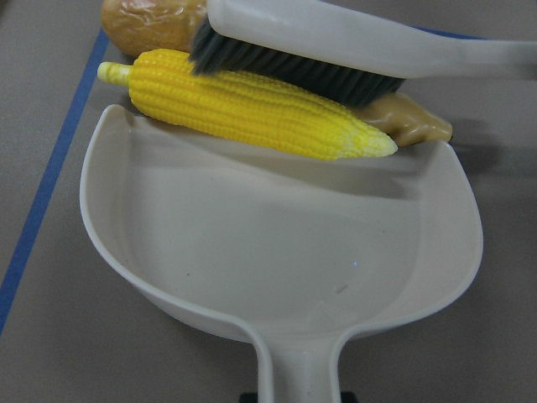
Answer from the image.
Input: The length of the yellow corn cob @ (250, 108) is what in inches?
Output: around 8.0 inches
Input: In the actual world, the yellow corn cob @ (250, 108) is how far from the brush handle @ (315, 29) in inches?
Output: around 2.4 inches
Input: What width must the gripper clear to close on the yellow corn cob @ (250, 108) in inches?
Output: around 1.7 inches
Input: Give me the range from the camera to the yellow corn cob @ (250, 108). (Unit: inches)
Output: around 9.8 inches
